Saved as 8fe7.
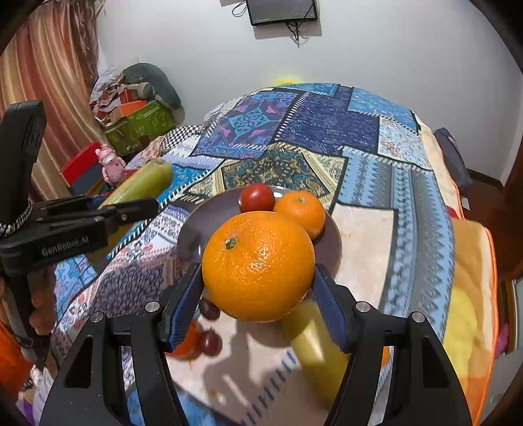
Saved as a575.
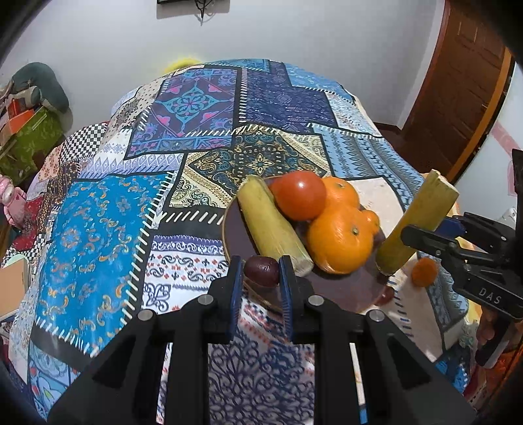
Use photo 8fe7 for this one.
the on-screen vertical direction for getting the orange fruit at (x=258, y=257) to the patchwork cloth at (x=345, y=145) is up
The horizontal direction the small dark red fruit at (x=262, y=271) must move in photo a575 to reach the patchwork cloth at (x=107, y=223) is left.
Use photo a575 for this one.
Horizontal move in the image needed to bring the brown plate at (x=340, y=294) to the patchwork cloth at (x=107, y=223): left.
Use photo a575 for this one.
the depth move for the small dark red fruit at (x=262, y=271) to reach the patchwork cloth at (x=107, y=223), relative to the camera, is farther
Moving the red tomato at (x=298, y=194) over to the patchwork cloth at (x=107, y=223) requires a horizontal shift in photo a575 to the left.
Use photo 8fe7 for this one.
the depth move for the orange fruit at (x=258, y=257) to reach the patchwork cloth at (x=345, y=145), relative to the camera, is farther
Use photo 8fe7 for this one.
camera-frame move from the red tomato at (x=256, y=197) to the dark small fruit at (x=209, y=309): 5 centimetres to the left, 11 centimetres down and 7 centimetres back
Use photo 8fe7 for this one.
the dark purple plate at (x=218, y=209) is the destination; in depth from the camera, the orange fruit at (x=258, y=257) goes farther
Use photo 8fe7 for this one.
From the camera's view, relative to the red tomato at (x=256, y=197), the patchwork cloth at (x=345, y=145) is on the right.
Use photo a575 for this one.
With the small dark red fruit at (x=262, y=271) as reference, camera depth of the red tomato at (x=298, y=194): farther.
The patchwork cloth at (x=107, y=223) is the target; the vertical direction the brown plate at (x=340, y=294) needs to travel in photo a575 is up.
